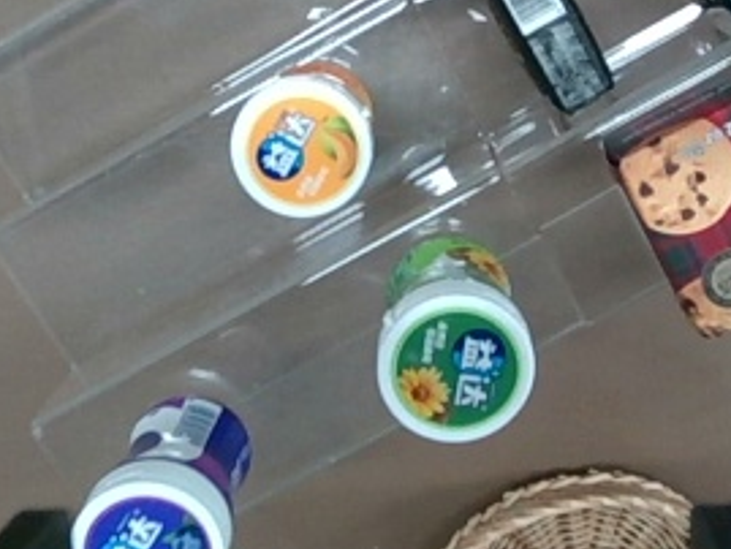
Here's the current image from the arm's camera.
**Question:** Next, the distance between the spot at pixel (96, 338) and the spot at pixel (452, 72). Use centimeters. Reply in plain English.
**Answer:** The vector from the spot at pixel (96, 338) to the spot at pixel (452, 72) has a length of 24.4 centimetres.

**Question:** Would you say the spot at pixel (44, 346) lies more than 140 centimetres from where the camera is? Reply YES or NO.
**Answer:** NO

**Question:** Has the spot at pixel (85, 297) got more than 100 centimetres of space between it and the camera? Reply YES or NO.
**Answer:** NO

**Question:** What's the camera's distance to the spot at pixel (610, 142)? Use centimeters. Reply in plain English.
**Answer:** From the lens, the spot at pixel (610, 142) is about 46.6 centimetres away.

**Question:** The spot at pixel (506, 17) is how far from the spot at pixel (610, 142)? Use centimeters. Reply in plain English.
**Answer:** The Euclidean distance from the spot at pixel (610, 142) to the spot at pixel (506, 17) measures 8.1 centimetres.

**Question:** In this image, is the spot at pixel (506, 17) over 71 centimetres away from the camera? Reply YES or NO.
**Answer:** NO

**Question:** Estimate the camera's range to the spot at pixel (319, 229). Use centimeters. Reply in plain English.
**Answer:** The camera is separated from the spot at pixel (319, 229) by 56.1 centimetres.

